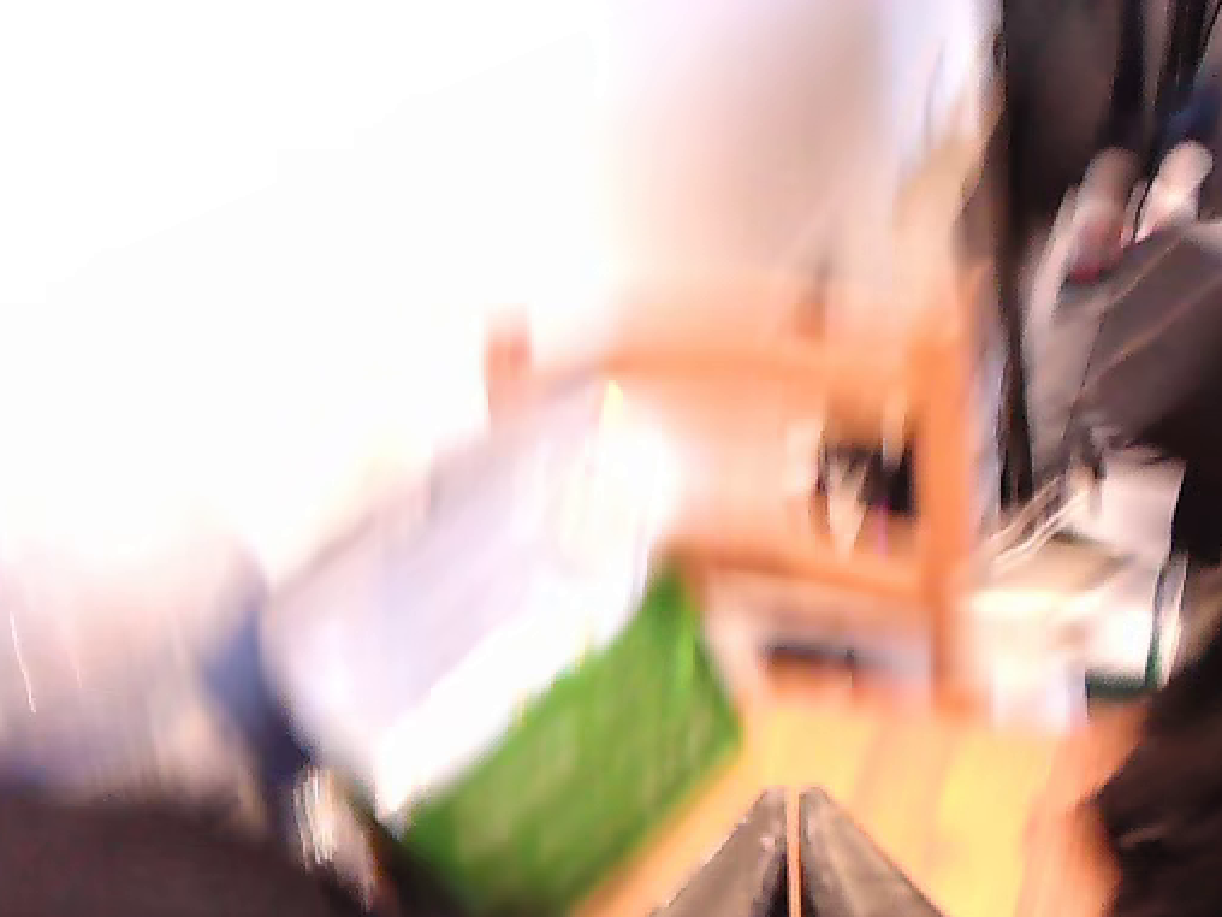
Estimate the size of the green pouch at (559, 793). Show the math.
True size ≈ 16.9 cm
Opposite edges: (456, 892), (711, 650)
Size in the image = √((711 − 456)² + (892 − 650)²) = 352 px
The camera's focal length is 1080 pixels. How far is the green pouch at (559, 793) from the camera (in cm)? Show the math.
Distance = focal length × true size ÷ size in the image = 1080 × 16.9 ÷ 352 = 51.9 cm
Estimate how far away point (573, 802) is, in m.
0.50
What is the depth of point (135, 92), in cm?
66.5
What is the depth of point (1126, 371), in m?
0.23
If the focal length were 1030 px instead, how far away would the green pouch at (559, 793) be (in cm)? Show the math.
Distance = focal length × true size ÷ size in the image = 1030 × 16.9 ÷ 352 = 49.5 cm
